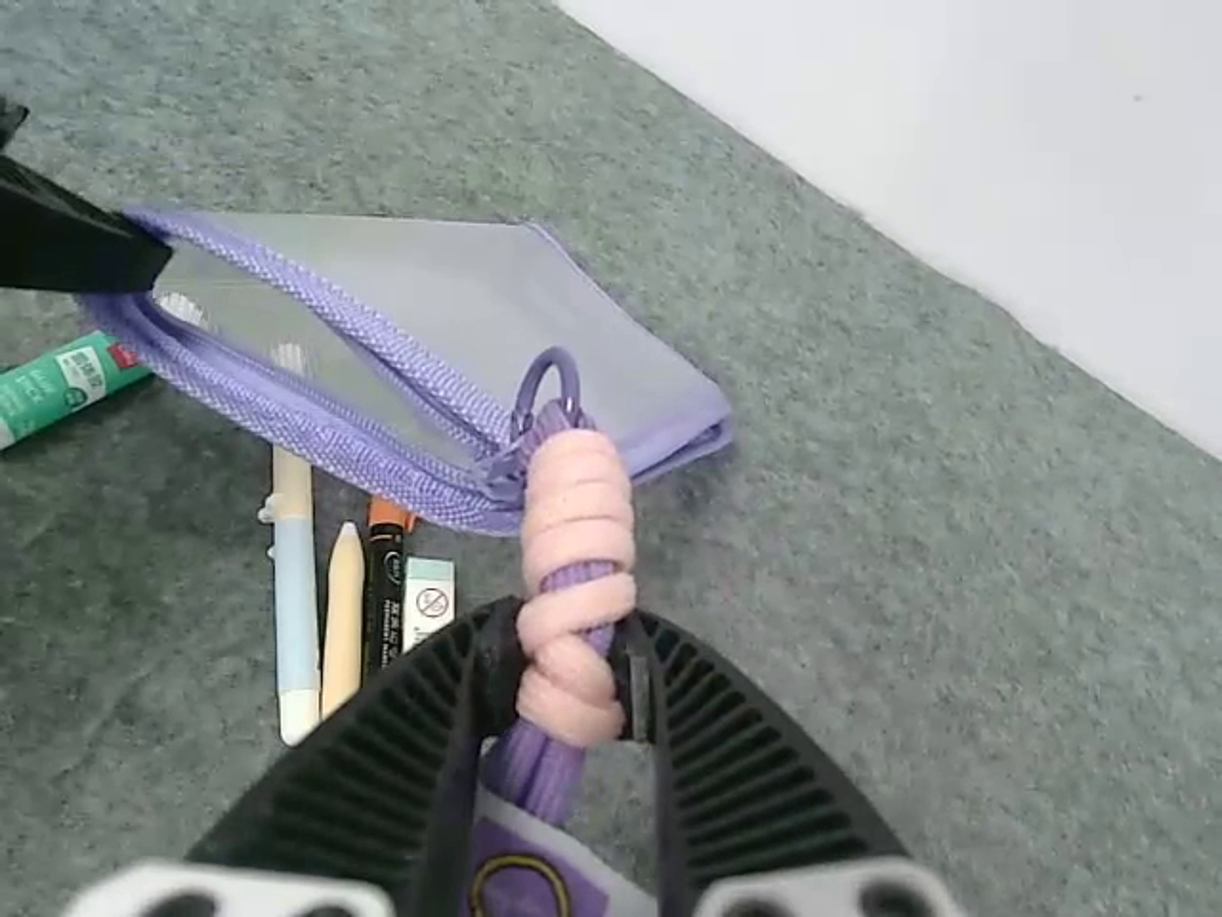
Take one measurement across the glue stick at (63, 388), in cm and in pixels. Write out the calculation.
Physical size ≈ 1.9 cm
Opposite edges: (46, 354), (74, 411)
Apparent size = √((74 - 46)² + (411 - 354)²) = 64 px
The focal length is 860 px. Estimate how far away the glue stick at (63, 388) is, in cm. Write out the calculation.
Depth = focal length × physical size / apparent size = 860 × 1.9 / 64 = 25.5 cm
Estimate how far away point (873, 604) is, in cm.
36.4
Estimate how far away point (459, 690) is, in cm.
10.5
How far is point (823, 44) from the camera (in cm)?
46.2
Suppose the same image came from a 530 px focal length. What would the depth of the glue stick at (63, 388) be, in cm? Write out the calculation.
Depth = focal length × physical size / apparent size = 530 × 1.9 / 64 = 15.7 cm
